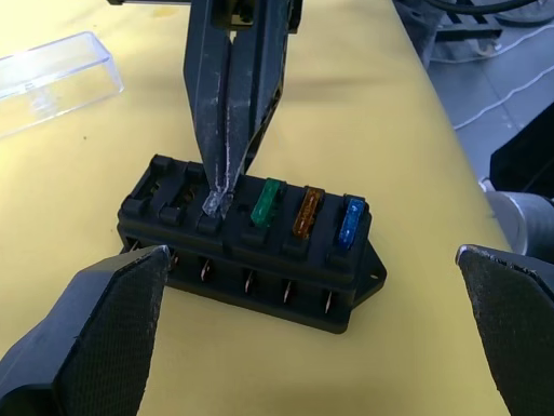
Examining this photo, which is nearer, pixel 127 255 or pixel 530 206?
pixel 127 255

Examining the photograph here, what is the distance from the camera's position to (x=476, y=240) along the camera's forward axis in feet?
0.614

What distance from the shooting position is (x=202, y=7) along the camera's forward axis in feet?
0.472

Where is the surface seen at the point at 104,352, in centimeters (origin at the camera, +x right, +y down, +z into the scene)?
(-2.8, 2.3, 6.7)

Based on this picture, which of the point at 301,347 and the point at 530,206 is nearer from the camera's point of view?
the point at 301,347

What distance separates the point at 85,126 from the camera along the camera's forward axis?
231 mm

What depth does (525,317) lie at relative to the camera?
7.6 cm

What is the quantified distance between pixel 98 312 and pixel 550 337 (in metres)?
0.074

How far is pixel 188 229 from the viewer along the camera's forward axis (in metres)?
0.150

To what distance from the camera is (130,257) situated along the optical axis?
87mm

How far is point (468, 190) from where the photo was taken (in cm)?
20.7

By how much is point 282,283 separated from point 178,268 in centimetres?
4.2

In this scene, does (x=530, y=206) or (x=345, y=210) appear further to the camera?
(x=530, y=206)

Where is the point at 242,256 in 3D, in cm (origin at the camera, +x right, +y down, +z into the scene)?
(-1.2, 1.7, 14.8)

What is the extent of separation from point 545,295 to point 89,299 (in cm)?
7.7

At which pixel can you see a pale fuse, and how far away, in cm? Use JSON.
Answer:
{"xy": [215, 201], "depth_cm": 14.9}

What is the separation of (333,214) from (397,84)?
0.463 ft

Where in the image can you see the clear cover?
(24, 85)

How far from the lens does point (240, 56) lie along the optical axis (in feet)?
0.454
